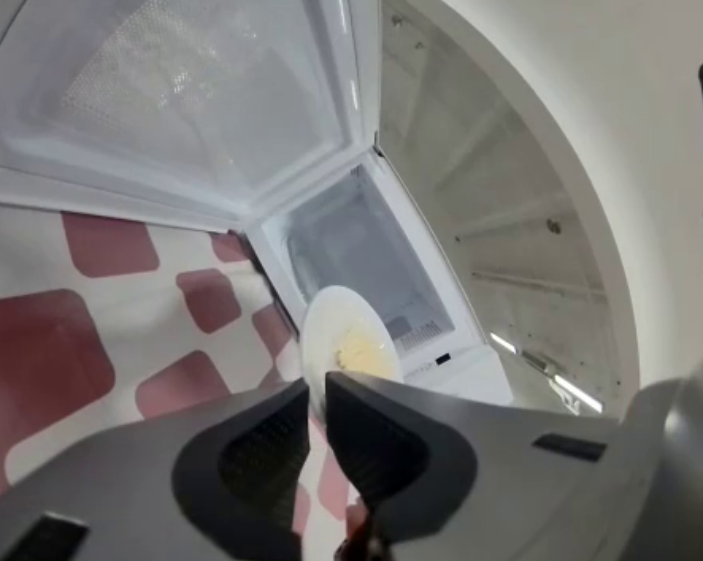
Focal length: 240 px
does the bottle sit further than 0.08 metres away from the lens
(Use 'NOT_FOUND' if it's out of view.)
NOT_FOUND
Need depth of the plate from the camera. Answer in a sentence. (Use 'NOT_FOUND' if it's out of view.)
In camera coordinates, the plate has a depth of 0.159 metres.
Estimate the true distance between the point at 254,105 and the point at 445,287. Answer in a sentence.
The estimated distance from the point at 445,287 to the point at 254,105 is 0.311 metres.
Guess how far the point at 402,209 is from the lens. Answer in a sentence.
The scene depth at the point at 402,209 is 0.322 metres.
